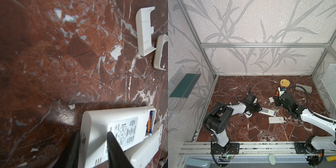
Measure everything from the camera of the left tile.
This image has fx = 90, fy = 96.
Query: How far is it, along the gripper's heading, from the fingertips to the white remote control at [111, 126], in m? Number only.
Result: 0.009
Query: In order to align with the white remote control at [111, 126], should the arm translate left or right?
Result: right
